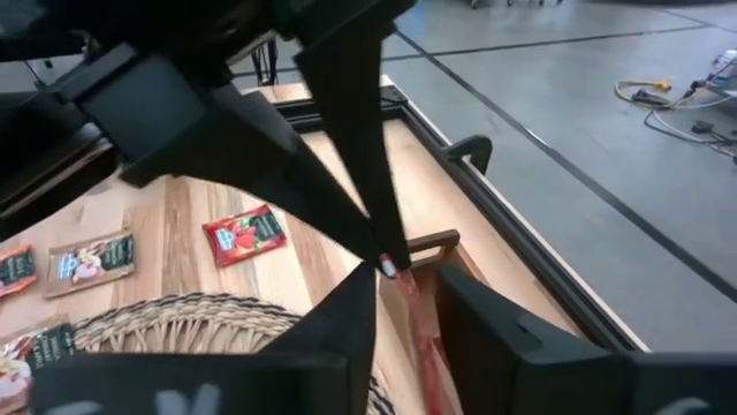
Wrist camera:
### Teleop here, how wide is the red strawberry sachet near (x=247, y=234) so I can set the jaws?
0.073 meters

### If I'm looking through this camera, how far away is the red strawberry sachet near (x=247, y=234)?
0.406 meters

